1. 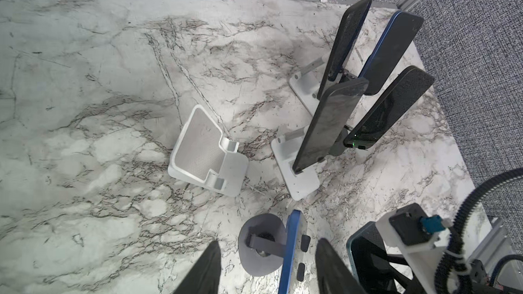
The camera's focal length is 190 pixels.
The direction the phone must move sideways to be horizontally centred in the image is left.
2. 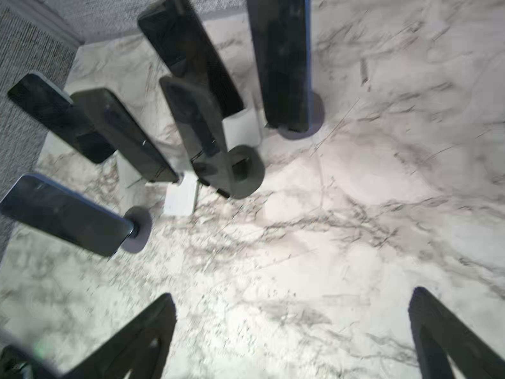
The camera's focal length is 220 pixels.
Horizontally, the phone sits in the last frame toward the left.
